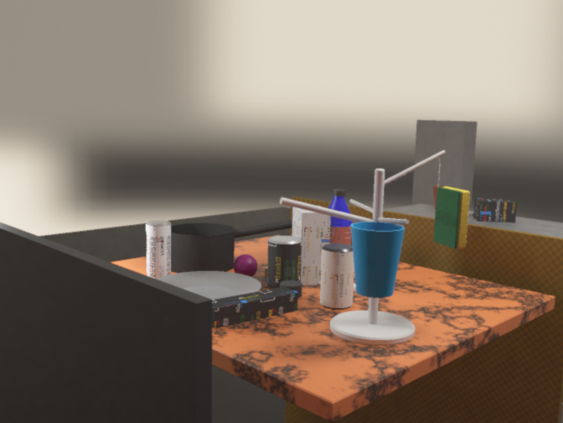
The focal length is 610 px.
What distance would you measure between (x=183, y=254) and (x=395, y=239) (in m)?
0.644

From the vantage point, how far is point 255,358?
0.952 meters

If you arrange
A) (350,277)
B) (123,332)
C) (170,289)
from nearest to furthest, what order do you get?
(170,289), (123,332), (350,277)

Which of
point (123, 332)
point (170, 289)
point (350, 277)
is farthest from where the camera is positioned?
point (350, 277)

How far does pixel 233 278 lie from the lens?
4.443ft

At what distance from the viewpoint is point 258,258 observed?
162.6 centimetres

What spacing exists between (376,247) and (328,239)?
43.0 cm

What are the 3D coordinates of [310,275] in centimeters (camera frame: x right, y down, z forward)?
(6.5, 14.5, 137.1)

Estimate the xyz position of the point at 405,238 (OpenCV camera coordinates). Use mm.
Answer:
(344, 75, 1673)

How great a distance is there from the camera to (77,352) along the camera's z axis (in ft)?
2.701

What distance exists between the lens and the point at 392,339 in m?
1.015

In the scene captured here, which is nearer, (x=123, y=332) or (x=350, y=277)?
(x=123, y=332)

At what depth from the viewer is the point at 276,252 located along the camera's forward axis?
130.8cm

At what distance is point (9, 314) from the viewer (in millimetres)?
989

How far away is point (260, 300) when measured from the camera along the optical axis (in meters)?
1.132

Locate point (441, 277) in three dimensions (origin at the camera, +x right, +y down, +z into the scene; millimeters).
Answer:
(389, 160, 1468)

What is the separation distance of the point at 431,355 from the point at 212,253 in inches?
24.75

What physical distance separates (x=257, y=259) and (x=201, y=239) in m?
0.227

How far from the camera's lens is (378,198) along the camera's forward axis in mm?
1043

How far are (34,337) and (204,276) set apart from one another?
1.598 feet

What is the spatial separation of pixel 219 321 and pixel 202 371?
455 mm
